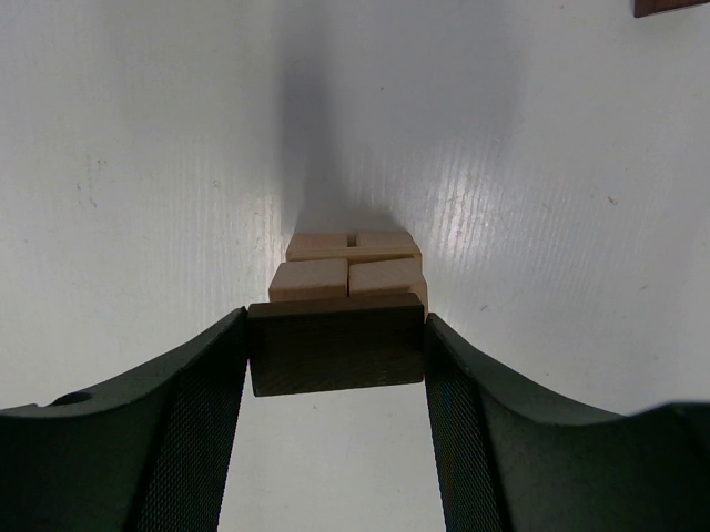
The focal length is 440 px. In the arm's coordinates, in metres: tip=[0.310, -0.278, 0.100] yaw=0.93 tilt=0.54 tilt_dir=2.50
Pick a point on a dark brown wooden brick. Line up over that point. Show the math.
Dark brown wooden brick: pixel (358, 343)
Going straight down, the gripper lands at: (336, 320)
Gap right in the image ~ 0.008 m
Gap up in the image ~ -0.008 m
Image right, in the arm's axes = (cos(yaw), sin(yaw)) = (cos(0.93), sin(0.93)) = (0.598, 0.802)
Image up, in the arm's axes = (-sin(yaw), cos(yaw)) = (-0.802, 0.598)
Move = gap right * image right + gap up * image up = 0.008 * (0.598, 0.802) + (-0.008) * (-0.802, 0.598) = (0.011, 0.002) m
Goal = tip + move = (0.310, -0.278) + (0.011, 0.002) = (0.321, -0.276) m
Length of the move = sqrt(0.011**2 + 0.002**2) = 0.011 m
Lined up before the move (within 0.02 m)? 0.011 < 0.02, so yes
